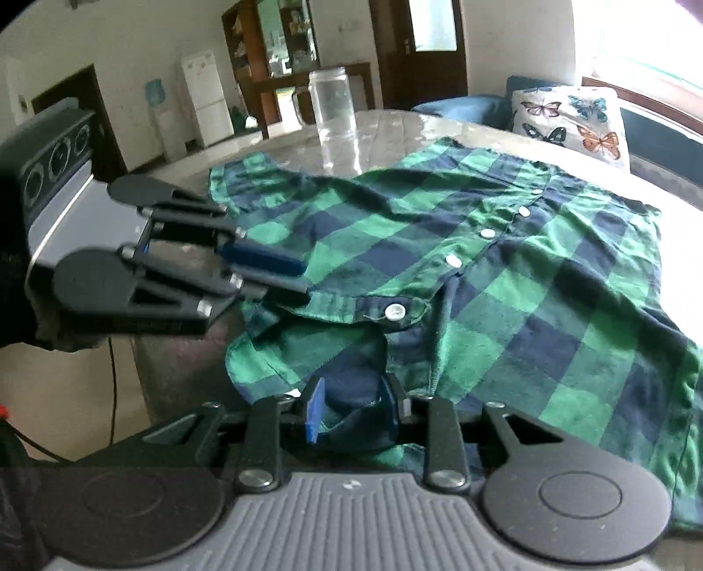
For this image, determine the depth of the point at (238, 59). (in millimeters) roughly 3676 mm
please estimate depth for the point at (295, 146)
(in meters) roughly 0.592 m
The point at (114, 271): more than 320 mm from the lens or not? no
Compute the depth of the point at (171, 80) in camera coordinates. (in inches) roughly 133.2 in
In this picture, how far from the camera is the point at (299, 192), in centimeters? roughly 37.3 cm
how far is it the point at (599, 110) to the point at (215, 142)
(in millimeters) roughly 4651 mm
